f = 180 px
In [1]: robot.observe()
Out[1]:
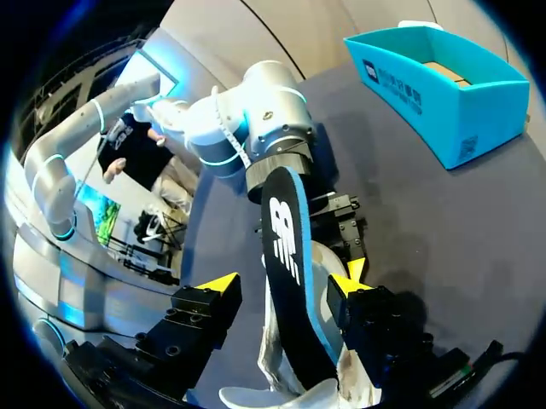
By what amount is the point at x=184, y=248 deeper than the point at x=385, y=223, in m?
0.247 m

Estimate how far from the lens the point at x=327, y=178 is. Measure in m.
0.304 m

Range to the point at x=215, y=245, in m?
0.389 m

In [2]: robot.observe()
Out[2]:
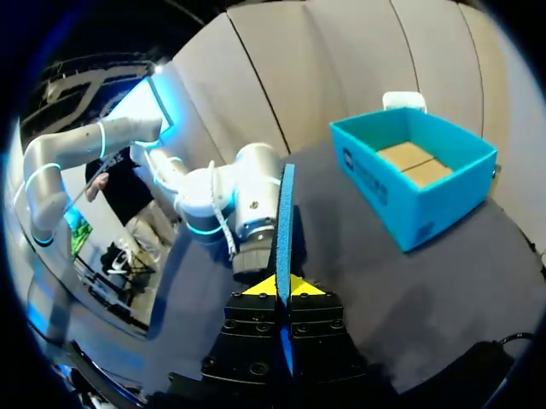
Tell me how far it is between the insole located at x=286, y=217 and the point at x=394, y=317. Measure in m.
0.248 m

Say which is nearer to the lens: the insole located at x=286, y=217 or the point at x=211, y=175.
the insole located at x=286, y=217

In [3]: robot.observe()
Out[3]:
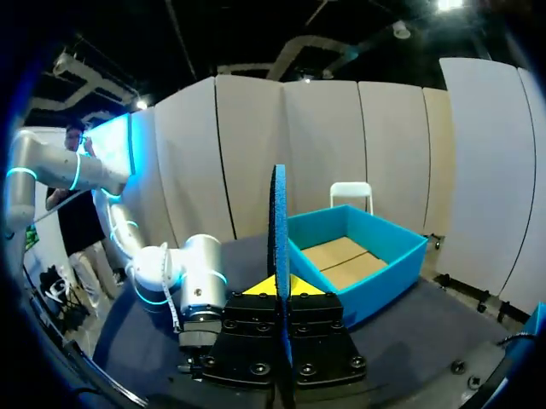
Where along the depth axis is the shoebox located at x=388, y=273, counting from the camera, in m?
0.294 m

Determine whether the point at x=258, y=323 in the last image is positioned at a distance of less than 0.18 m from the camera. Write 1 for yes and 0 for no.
1

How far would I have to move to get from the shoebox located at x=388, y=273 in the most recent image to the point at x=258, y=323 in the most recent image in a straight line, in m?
0.317 m

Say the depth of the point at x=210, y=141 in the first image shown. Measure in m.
0.253 m

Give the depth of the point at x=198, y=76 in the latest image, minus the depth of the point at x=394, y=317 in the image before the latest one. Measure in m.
3.282 m

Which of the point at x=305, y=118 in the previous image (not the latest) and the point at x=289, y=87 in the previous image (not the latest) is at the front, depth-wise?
the point at x=289, y=87 in the previous image (not the latest)

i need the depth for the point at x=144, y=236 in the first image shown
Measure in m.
1.722 m

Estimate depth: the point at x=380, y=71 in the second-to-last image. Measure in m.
1.091 m

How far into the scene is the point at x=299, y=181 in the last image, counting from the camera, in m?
1.847 m

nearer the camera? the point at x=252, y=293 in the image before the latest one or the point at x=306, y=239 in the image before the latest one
the point at x=252, y=293 in the image before the latest one

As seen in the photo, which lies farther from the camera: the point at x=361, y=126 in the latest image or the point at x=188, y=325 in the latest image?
the point at x=361, y=126 in the latest image

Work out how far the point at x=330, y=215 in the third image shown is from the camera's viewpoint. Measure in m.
0.650 m

